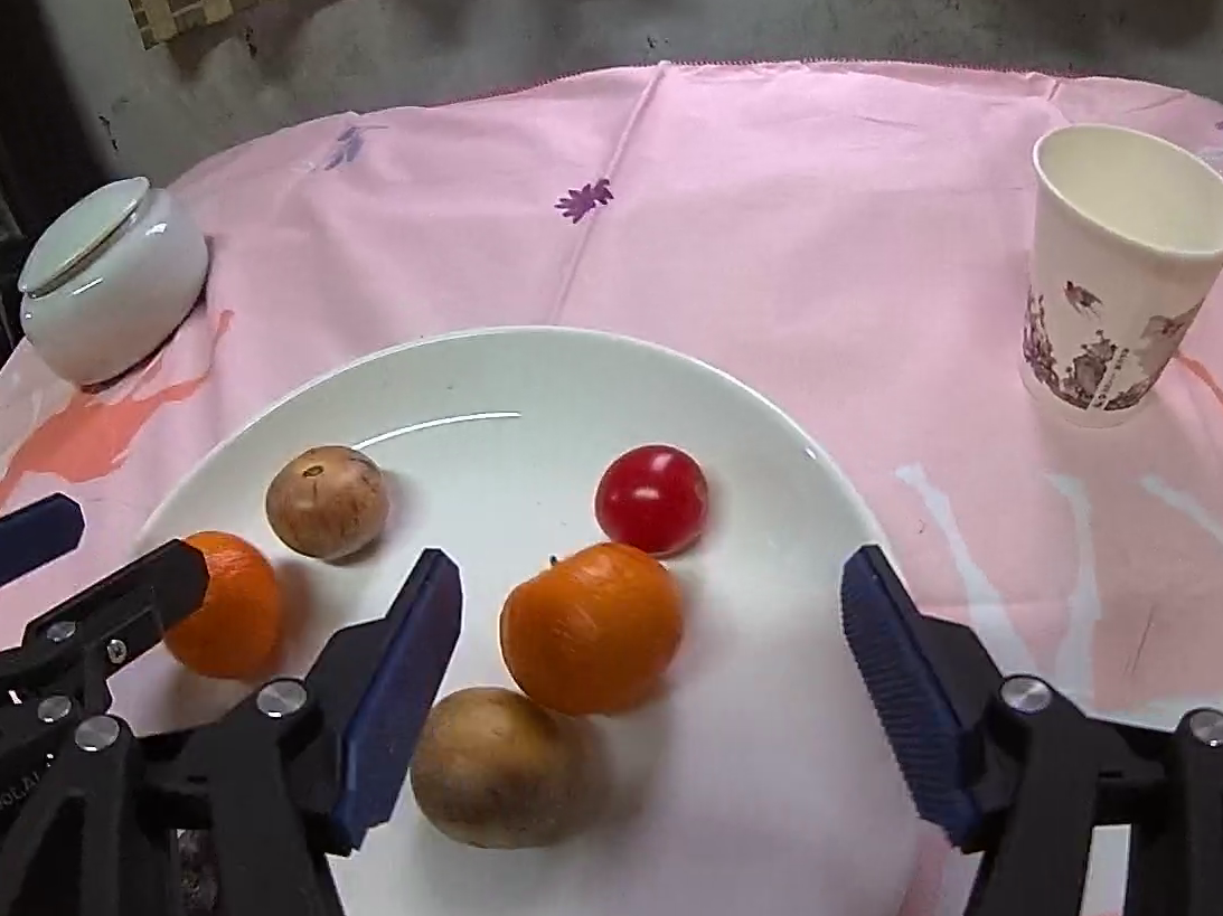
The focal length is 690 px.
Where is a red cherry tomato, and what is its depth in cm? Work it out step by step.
Location: (652, 498)
Edge pixels: (600, 478), (708, 518)
Size in the image = √((708 − 600)² + (518 − 478)²) = 115 px
Real size ≈ 3.2 cm
Depth = focal length × real size ÷ size in the image = 690 × 3.2 ÷ 115 = 19.2 cm
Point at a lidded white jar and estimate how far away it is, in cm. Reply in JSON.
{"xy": [111, 280], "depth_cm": 29.1}
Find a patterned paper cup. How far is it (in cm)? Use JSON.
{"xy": [1123, 291], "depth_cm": 15.7}
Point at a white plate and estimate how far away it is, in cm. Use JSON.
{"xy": [486, 380], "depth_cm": 23.4}
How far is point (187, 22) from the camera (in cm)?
78.0
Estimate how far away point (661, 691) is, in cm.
16.8
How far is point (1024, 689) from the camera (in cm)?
7.3
